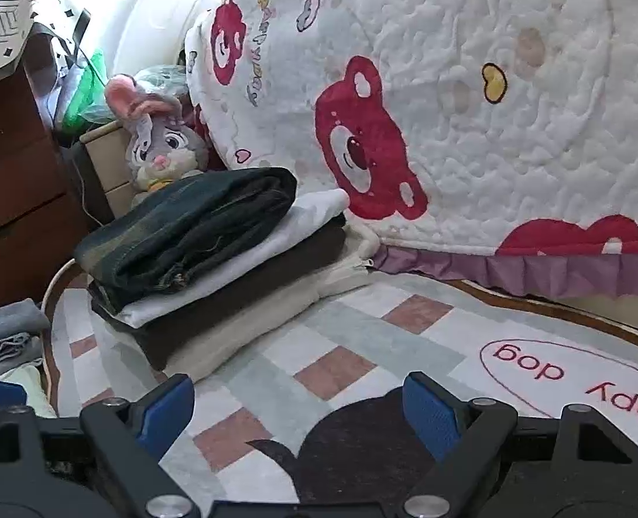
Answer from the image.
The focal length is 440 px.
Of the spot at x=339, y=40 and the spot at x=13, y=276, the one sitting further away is the spot at x=13, y=276.
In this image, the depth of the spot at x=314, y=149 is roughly 705 mm.
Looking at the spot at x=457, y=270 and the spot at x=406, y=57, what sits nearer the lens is the spot at x=406, y=57.
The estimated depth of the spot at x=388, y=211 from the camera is 613 mm.
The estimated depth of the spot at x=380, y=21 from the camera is 473 mm.
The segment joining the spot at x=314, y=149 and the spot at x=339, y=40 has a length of 203 mm.
